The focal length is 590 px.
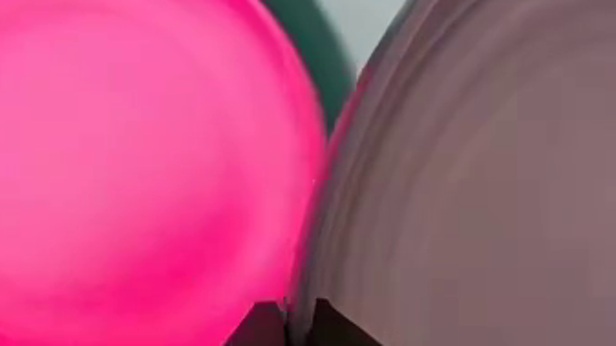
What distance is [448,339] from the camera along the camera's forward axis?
0.13m

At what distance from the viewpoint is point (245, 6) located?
26.4 centimetres

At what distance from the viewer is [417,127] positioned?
12.1cm

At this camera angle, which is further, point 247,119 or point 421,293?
point 247,119

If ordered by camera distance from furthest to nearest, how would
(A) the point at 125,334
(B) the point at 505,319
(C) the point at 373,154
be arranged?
(A) the point at 125,334
(B) the point at 505,319
(C) the point at 373,154

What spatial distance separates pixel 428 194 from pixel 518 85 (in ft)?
0.10

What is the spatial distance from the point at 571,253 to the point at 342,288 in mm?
61

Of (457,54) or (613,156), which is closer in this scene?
(457,54)

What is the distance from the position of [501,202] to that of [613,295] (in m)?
0.04

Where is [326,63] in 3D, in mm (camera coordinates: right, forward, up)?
(7, 281, 50)

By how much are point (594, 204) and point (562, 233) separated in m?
0.01

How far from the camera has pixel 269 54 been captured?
0.870 feet

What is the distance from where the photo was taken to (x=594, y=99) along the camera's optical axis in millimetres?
143

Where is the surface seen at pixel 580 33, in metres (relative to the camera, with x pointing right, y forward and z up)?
(0.057, 0.137, 0.029)

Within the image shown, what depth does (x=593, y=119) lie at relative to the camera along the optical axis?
0.470 ft

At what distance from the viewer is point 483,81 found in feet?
0.42

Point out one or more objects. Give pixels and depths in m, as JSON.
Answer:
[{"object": "pink plate", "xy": [52, 134], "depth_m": 0.226}]

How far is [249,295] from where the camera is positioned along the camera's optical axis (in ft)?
0.78
